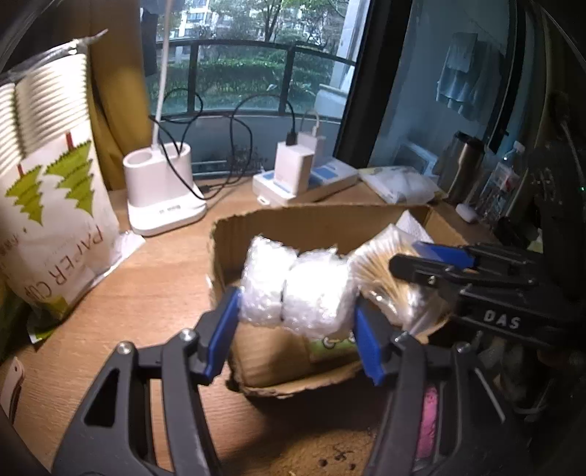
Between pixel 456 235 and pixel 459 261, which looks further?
pixel 456 235

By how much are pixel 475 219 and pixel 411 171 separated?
0.192 m

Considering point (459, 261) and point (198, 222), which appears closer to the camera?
point (459, 261)

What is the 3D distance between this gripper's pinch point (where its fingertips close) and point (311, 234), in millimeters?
89

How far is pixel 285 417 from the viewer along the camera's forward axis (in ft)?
0.399

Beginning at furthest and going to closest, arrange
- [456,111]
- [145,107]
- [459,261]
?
[456,111] → [145,107] → [459,261]

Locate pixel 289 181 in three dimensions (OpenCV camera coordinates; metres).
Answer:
(-0.002, -0.071, 0.283)

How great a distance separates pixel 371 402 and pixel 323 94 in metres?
0.544

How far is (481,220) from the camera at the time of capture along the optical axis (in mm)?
394

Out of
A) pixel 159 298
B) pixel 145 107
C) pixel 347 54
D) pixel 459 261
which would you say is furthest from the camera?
pixel 347 54

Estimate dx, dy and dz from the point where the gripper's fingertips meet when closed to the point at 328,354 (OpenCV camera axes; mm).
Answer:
(30, 60, 29)

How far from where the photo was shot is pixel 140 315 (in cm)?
15.6

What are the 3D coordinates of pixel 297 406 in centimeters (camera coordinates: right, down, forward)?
(0.5, 12.5, 13.0)

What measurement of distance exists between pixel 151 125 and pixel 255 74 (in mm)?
244

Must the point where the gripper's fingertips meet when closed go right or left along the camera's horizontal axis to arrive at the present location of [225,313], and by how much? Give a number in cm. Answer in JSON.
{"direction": "left", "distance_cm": 2.8}

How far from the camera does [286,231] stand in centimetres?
19.9

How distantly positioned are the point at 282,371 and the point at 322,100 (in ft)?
1.684

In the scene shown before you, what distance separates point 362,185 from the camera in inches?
15.98

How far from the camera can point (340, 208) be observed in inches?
8.06

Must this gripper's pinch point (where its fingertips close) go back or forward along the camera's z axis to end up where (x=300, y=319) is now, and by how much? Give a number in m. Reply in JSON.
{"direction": "back", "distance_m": 0.038}

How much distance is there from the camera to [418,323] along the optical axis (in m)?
0.140

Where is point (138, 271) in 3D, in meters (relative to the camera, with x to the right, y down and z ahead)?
(-0.154, 0.036, 0.187)

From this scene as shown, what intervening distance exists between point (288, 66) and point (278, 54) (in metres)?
0.037

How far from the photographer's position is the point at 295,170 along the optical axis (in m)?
0.269

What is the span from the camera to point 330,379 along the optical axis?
0.088 meters

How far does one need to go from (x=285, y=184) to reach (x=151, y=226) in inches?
6.97

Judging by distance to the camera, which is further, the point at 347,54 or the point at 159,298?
the point at 347,54
